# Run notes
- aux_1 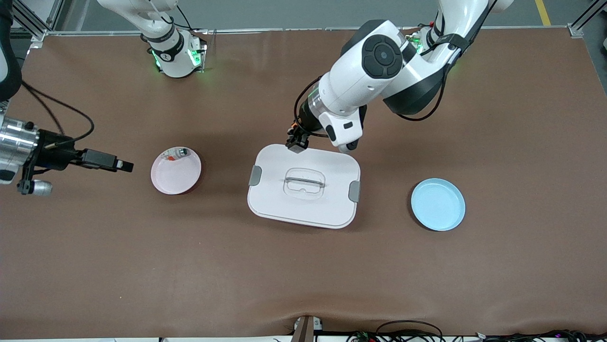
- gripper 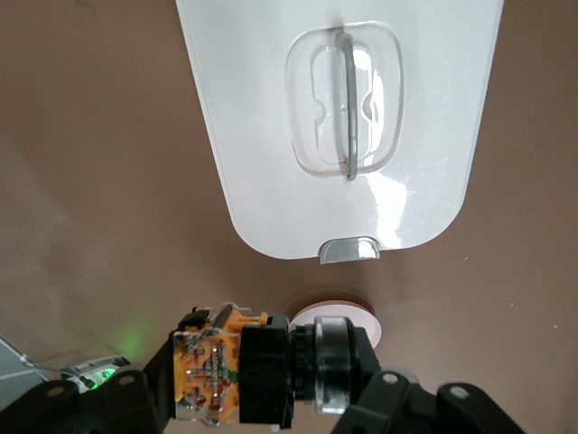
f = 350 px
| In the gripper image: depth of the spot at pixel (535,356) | 0.740m |
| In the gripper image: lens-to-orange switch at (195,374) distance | 0.119m |
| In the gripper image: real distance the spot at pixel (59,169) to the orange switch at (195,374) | 0.488m |
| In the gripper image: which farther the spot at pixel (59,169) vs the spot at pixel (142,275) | The spot at pixel (142,275) |
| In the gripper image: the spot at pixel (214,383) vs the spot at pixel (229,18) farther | The spot at pixel (229,18) |
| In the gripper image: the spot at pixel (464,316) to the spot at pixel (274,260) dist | 0.387m |
